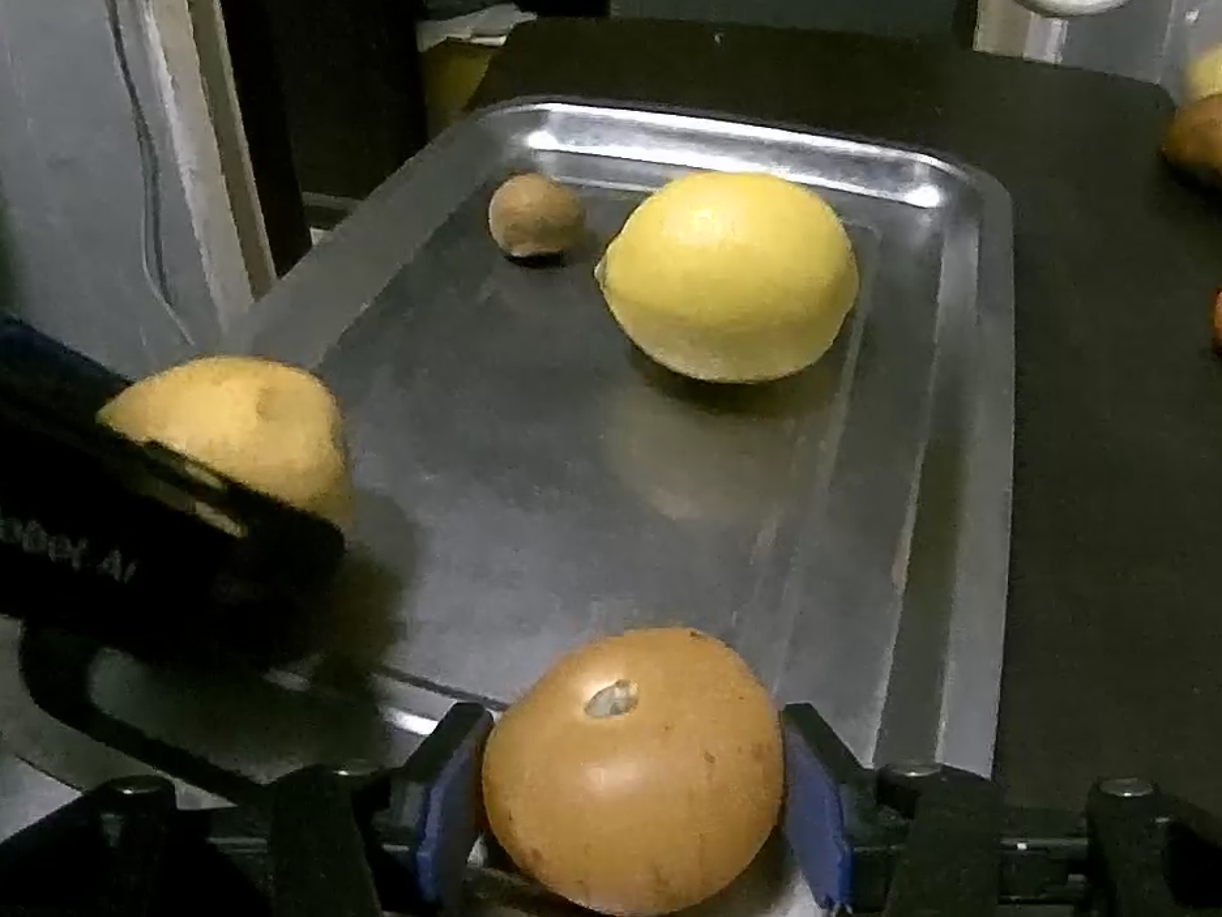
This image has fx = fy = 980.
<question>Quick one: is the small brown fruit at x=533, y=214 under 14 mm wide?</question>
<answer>no</answer>
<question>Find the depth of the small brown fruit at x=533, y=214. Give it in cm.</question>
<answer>about 29.1 cm</answer>
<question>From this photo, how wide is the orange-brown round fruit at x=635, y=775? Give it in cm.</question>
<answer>about 4.1 cm</answer>
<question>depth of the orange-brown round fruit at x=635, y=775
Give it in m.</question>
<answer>about 0.118 m</answer>
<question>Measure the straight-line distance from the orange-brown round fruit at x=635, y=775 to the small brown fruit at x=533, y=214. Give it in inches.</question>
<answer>about 8.4 in</answer>
